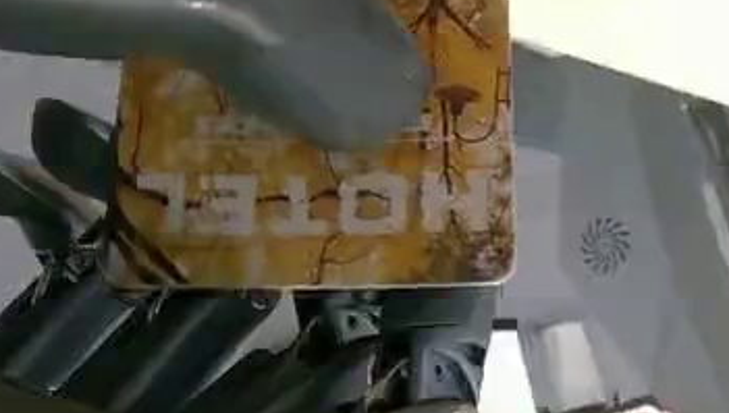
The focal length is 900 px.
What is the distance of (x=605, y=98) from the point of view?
1473mm

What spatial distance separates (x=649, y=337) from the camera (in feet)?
4.483

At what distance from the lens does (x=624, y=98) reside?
4.772 feet

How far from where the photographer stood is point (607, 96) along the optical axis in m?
1.474

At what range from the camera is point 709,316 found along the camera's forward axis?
1348mm

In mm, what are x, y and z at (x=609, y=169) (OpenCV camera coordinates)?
(399, -60, 1449)

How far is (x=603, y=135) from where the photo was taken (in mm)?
1466

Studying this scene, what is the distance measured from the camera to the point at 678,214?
4.630 feet

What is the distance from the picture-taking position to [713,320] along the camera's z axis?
1354mm

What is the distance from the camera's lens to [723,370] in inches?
51.50
